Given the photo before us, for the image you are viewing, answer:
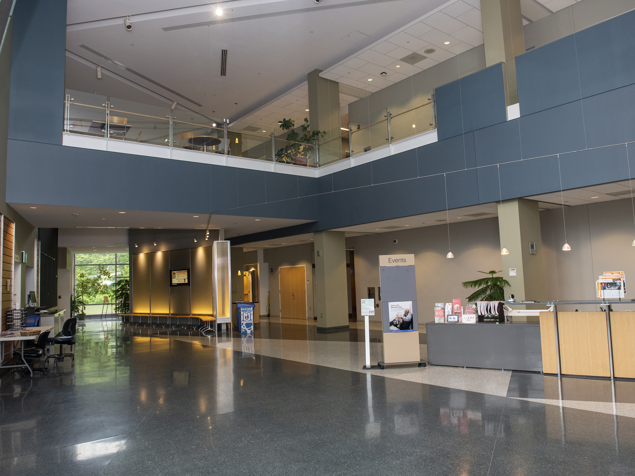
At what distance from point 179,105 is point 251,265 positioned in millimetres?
7502

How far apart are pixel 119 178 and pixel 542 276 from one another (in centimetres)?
964

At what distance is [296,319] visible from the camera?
18.3m

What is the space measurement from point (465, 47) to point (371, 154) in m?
4.23

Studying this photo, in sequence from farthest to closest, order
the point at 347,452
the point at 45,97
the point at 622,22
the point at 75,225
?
the point at 75,225 → the point at 45,97 → the point at 622,22 → the point at 347,452

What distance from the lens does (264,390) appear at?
6.15 metres

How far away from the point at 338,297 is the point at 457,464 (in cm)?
1041

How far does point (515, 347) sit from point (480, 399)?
197 centimetres

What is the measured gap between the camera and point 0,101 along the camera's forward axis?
8293mm

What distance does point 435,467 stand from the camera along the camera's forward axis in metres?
3.40

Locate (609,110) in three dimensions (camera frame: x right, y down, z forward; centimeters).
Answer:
(508, -222, 762)

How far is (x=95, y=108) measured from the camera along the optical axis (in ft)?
33.2

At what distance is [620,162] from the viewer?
745 centimetres

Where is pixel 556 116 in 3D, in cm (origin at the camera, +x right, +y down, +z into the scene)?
(450, -228, 826)

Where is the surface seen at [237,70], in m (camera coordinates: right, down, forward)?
(-2.63, -5.50, 14.46)

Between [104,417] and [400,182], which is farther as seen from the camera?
[400,182]

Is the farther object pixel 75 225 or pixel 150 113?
pixel 75 225

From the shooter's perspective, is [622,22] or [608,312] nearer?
[608,312]

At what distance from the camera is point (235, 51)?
13257 mm

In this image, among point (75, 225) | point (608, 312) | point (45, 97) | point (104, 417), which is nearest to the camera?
point (104, 417)

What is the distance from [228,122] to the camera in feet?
40.1

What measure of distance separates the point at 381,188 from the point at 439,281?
3638 mm

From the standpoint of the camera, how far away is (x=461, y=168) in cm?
982
